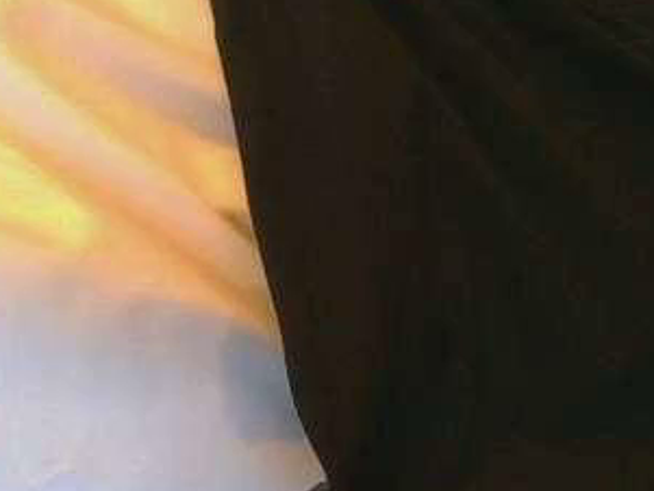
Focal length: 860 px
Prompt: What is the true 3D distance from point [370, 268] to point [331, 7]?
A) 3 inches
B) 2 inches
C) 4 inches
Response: C

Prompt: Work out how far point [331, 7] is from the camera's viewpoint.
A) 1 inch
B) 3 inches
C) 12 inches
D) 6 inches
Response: C

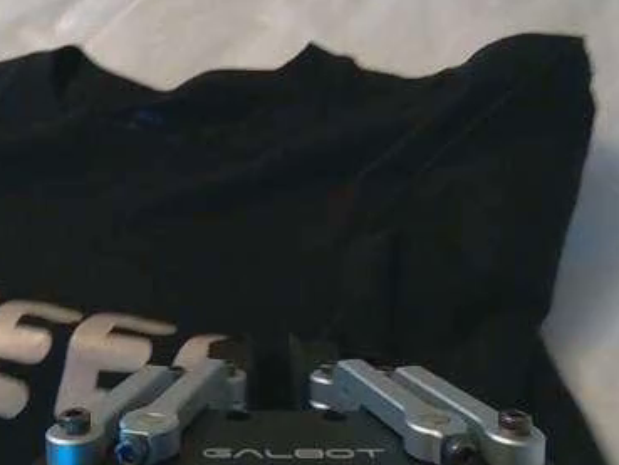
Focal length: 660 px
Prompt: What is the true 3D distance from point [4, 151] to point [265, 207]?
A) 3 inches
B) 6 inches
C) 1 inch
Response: B

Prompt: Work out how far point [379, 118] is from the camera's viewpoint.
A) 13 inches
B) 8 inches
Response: A

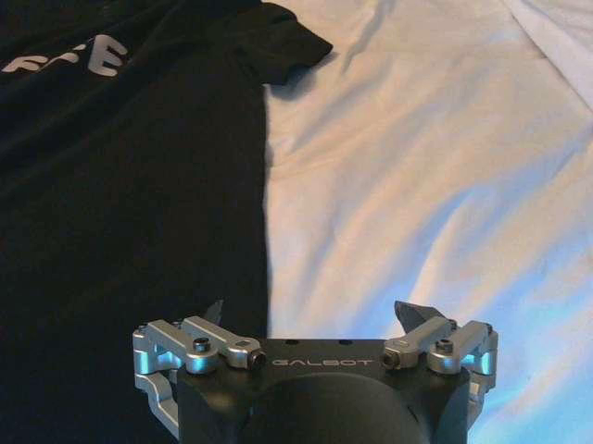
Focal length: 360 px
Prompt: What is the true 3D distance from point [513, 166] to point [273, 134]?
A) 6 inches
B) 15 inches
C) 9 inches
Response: C

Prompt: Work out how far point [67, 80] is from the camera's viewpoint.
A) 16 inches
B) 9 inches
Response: A

